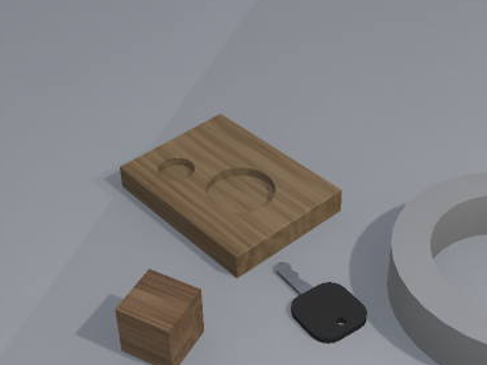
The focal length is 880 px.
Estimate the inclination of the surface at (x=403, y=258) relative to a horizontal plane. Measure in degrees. 0
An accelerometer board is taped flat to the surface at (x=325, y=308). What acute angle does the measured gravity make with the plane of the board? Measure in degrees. 90
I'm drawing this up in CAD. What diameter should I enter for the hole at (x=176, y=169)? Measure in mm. 19
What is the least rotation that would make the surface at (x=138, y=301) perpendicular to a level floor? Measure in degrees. 90
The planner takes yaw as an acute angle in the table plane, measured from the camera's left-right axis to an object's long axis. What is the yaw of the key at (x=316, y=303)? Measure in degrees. 55
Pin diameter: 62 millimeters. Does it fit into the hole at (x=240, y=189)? No.
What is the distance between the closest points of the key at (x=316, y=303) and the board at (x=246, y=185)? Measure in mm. 7
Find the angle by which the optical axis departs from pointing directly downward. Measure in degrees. 50
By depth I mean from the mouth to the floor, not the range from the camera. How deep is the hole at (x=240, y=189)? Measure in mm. 5
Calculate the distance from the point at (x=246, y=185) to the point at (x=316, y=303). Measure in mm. 79
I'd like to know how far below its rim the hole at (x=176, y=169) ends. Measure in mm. 5
